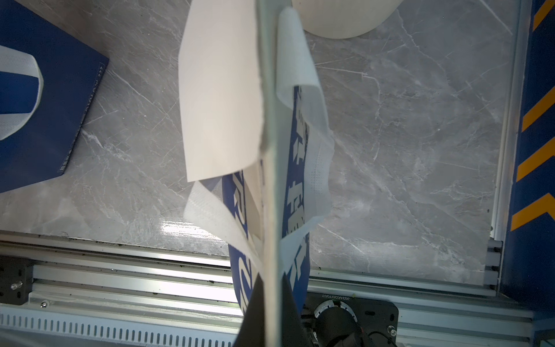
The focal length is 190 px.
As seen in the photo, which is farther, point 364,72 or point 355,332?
point 364,72

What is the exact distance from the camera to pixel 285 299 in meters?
0.074

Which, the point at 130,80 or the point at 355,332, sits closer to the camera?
the point at 355,332

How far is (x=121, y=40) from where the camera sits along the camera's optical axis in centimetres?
31.7

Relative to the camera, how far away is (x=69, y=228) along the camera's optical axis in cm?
32.9

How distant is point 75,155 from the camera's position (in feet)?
1.065

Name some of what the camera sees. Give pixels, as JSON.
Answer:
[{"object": "white takeout receipt", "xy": [218, 90]}]

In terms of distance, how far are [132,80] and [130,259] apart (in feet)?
0.915

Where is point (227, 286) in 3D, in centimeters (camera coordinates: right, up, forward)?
(-7.4, -18.3, 32.6)

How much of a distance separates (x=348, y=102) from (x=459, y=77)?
177 mm

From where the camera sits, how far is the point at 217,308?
32.5 centimetres

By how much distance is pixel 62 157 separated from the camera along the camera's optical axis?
30.1 cm

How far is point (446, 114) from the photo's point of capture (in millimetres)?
307

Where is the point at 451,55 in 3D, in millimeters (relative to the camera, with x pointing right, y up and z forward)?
(284, 166, 305)

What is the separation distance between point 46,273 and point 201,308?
0.897 ft

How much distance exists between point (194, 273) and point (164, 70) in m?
0.315

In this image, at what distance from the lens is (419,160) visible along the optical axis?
1.018 ft
